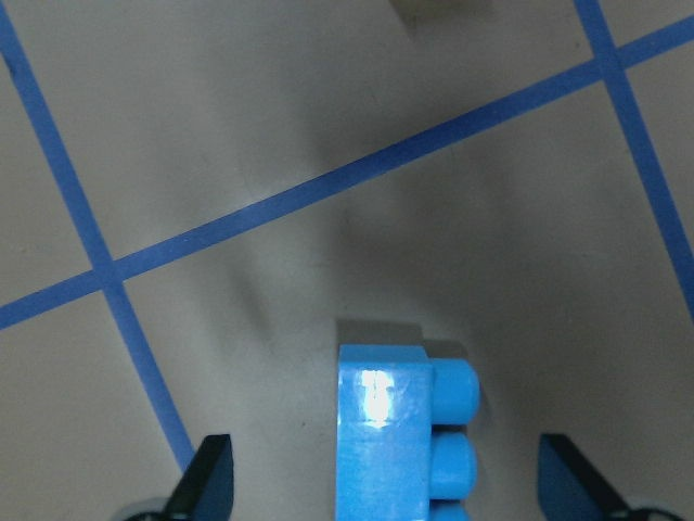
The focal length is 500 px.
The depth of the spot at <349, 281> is 21.6 cm.
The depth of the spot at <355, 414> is 18.3 cm.
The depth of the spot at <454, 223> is 21.3 cm.
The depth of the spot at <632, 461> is 22.1 cm.
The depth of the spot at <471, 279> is 21.5 cm.
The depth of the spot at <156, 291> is 21.7 cm.
